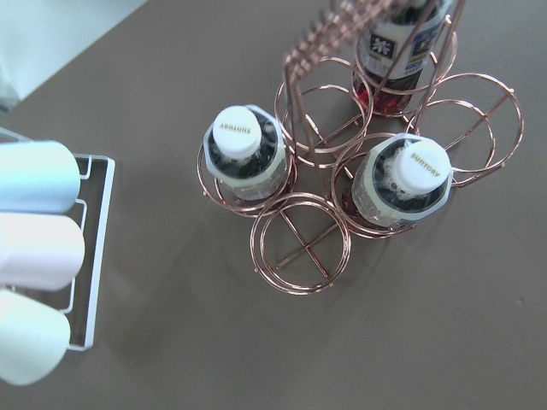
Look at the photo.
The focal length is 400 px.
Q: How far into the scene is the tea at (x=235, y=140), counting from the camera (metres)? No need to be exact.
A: 0.28 m from the camera.
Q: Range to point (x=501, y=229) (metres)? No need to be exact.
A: Looks like 0.41 m.
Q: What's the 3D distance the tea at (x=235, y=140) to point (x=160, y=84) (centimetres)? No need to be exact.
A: Looks like 23 cm.
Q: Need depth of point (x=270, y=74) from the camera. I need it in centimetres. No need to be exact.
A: Around 45 cm.
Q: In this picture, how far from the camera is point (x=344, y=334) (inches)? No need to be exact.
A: About 16 in from the camera.
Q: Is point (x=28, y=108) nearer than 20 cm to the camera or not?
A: No.
